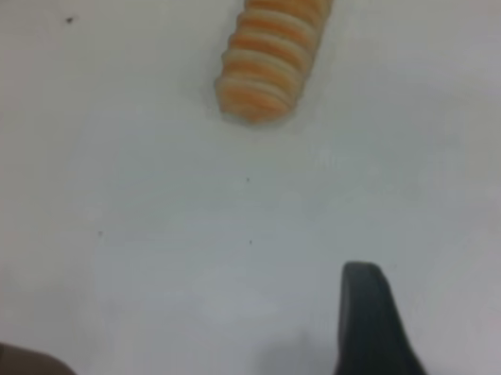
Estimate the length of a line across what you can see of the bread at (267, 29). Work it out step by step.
Real size ≈ 6.2 cm
Endpoints: (237, 18), (315, 48)
Apparent size = sqrt((315 - 237)^2 + (48 - 18)^2) = 84 px
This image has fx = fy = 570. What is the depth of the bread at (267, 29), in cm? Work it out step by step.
Depth = focal length * real size / apparent size = 570 * 6.2 / 84 = 42.1 cm
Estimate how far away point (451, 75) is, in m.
0.44
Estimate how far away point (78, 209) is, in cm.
41.0
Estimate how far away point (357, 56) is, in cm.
44.7
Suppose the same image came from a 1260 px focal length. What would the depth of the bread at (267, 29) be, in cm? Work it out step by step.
Depth = focal length * real size / apparent size = 1260 * 6.2 / 84 = 93.0 cm
